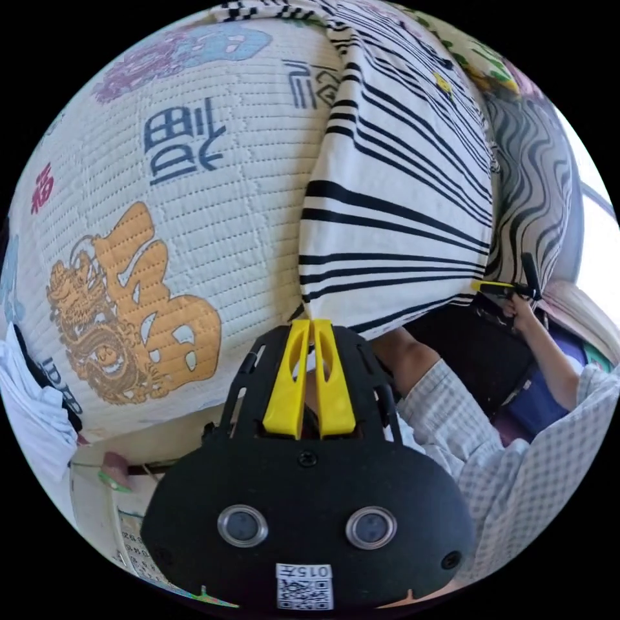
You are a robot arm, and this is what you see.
Tell me the distance from the viewpoint to the surface at (x=209, y=287). Measure in inches.
5.6
In terms of distance to the camera, which is greater: the surface at (x=289, y=228) or the surface at (x=249, y=190)?
surface at (x=289, y=228)
Tell me the distance from the camera to the surface at (x=183, y=283). Measure in inches.
5.1
The surface at (x=249, y=162) — depth (inches)?
4.3
